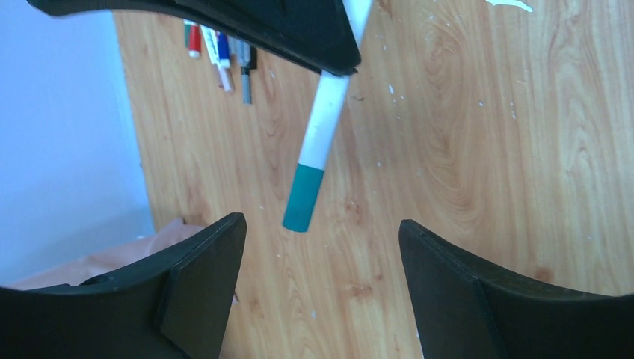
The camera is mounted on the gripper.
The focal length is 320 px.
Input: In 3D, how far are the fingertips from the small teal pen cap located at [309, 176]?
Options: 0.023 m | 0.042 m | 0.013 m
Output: 0.023 m
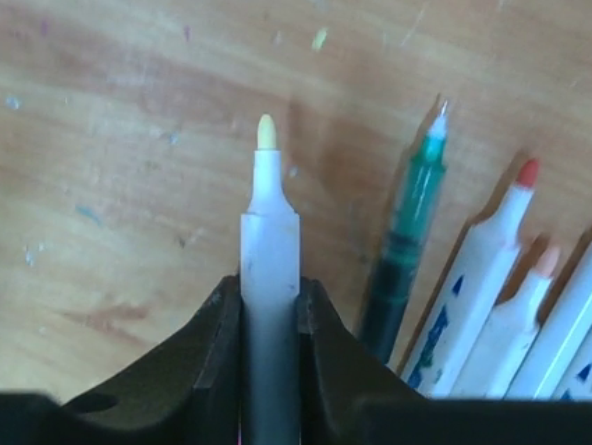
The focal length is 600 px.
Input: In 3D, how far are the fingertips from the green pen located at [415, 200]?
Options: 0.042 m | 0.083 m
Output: 0.042 m
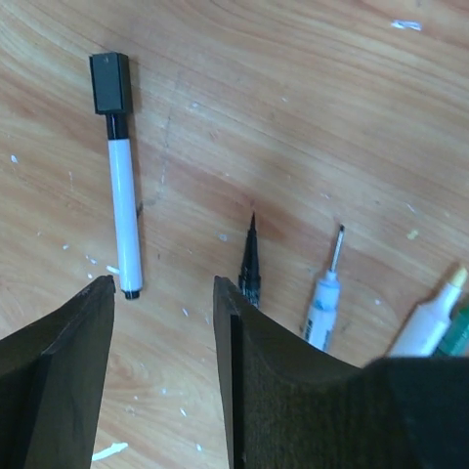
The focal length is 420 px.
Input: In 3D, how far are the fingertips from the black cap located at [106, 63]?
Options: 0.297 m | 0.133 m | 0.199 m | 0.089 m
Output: 0.089 m
